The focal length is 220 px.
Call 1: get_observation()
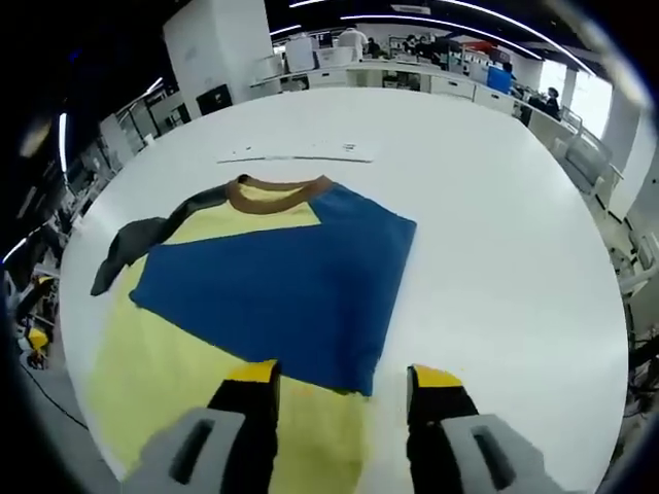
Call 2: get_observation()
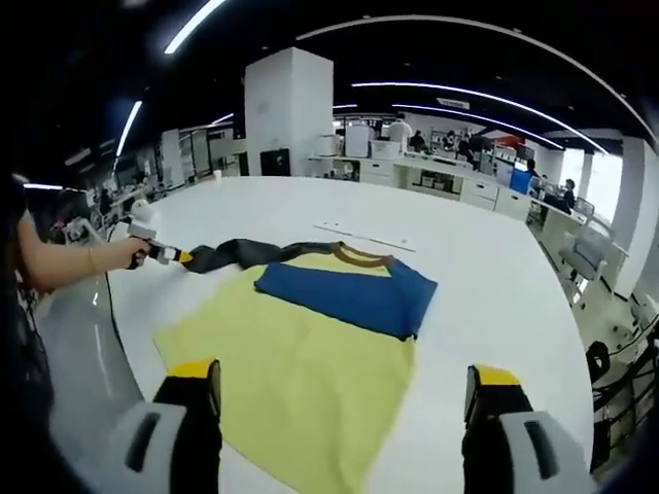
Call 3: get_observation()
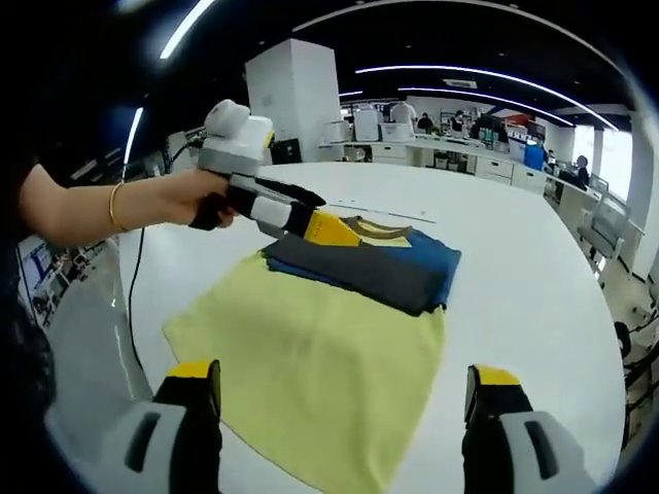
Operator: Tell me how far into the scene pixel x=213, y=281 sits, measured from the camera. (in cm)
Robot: 35.1
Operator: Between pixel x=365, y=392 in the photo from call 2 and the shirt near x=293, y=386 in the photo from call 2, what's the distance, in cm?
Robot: 8.2
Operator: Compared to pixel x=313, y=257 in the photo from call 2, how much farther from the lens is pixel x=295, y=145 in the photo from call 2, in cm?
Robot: 204.1
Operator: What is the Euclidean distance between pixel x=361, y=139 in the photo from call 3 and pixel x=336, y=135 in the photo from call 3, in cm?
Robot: 35.1
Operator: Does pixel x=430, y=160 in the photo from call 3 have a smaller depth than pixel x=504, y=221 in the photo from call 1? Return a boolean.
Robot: false
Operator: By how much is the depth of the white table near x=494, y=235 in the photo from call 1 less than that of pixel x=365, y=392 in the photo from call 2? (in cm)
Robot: 4.2
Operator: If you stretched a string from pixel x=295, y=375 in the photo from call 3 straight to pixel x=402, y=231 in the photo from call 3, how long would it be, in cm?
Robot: 31.5
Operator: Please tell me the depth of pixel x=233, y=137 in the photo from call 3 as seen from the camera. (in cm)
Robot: 15.8
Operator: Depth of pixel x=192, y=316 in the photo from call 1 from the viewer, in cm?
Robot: 15.4
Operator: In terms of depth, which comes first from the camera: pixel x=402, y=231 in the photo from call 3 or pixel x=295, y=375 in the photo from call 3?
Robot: pixel x=295, y=375 in the photo from call 3
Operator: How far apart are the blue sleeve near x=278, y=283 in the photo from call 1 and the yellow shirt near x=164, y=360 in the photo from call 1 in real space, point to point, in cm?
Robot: 13.5
